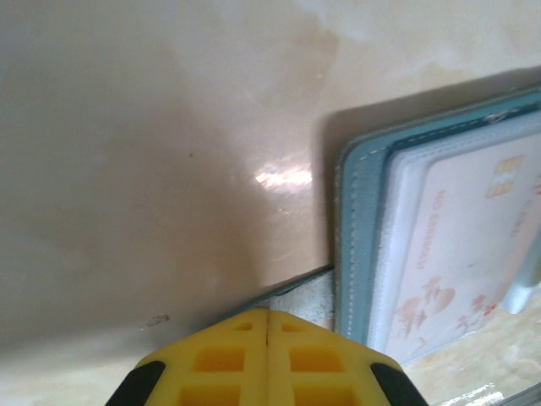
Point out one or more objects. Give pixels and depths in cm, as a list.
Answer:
- pale red-printed credit card (461,255): 9.9 cm

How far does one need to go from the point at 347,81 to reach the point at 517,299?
0.125m

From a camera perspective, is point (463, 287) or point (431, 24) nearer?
point (431, 24)

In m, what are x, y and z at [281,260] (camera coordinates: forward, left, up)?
(0.087, -0.004, -0.014)

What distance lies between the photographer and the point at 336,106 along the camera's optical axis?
0.069m

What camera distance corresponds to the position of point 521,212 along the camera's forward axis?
100mm

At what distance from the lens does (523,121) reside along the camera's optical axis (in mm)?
82

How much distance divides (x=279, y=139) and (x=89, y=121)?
3.5 centimetres

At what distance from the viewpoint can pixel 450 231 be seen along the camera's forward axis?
3.61 inches

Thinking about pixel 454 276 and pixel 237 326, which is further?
pixel 454 276

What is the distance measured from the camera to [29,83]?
0.049 meters

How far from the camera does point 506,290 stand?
0.415 feet

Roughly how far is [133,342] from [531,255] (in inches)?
5.28

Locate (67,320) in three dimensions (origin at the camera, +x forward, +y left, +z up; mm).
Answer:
(73, 44, -25)

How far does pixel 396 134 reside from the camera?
0.073m

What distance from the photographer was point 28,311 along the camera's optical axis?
0.068m

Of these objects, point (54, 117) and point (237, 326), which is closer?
point (54, 117)

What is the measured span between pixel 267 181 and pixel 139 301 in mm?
41
